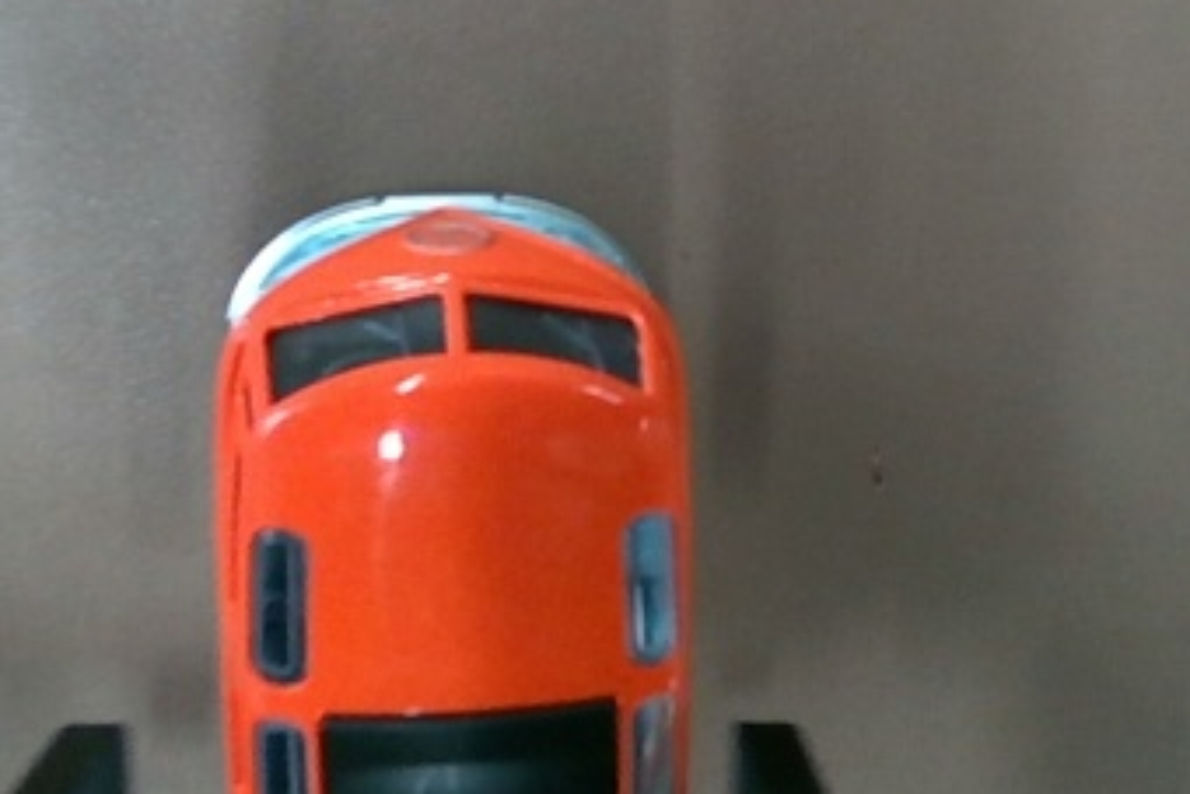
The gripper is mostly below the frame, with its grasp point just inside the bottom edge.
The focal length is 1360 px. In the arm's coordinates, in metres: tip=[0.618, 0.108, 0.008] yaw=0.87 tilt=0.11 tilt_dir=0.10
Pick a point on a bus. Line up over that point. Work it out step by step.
Bus: pixel (453, 568)
Spot straight below the gripper: (429, 776)
Error right in the picture ≈ 0.003 m
Error up in the picture ≈ 0.042 m
Picture right, in the arm's axes = (cos(yaw), sin(yaw)) = (cos(0.87), sin(0.87)) = (0.645, 0.764)
Picture up, in the arm's axes = (-sin(yaw), cos(yaw)) = (-0.764, 0.645)
Move = error right × picture right + error up × picture up = 0.003 × (0.645, 0.764) + 0.042 × (-0.764, 0.645) = (-0.030, 0.029) m
Goal = tip + move = (0.618, 0.108) + (-0.030, 0.029) = (0.588, 0.137) m
Length of the move = √((-0.030)² + 0.029²) = 0.042 m
Lined up before the move (within 0.02 m)? 0.042 ≥ 0.02, so no
